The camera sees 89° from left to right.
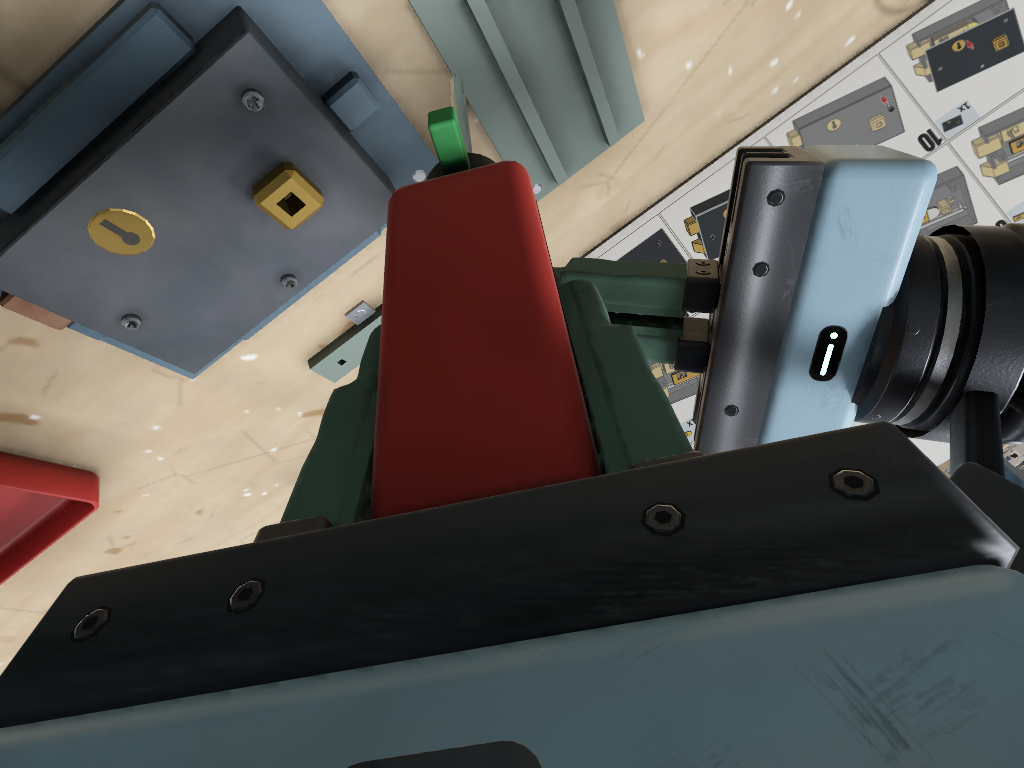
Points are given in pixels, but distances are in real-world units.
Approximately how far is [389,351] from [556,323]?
0.04 m

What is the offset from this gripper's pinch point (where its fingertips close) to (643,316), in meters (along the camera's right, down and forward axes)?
(0.057, -0.011, 0.047)

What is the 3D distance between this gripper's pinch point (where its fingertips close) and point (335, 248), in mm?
191

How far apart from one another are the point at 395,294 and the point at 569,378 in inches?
1.90

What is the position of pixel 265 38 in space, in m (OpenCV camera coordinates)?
(-0.112, -0.156, 0.237)

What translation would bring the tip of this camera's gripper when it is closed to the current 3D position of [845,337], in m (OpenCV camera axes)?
(0.108, 0.001, 0.008)

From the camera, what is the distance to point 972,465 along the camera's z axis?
0.12m

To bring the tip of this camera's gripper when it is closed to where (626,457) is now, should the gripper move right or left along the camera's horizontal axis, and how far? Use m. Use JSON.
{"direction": "right", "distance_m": 0.025}

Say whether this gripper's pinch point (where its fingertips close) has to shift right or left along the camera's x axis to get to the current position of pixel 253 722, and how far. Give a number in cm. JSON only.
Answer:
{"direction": "left", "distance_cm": 1.8}

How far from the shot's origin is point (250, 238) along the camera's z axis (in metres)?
0.28

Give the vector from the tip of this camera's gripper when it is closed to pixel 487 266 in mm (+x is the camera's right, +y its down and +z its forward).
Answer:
(1, -12, -31)

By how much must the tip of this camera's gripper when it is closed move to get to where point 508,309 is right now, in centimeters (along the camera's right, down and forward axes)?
(0.6, -0.1, -4.0)

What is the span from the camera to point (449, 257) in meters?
0.13

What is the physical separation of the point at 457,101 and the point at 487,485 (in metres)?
0.18

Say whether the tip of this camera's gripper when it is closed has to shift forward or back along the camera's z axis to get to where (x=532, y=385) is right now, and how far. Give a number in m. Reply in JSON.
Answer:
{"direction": "back", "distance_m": 0.054}

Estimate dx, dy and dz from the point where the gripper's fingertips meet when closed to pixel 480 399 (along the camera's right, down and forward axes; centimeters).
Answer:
(0.1, 1.8, -5.3)

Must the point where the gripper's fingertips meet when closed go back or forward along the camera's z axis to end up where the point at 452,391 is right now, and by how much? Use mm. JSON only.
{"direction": "back", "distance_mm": 51}

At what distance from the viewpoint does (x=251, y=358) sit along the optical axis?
1.281 ft

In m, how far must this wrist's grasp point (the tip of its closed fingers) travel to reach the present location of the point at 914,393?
0.13

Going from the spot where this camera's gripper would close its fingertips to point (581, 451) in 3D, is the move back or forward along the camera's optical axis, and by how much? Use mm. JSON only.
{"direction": "back", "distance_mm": 62}
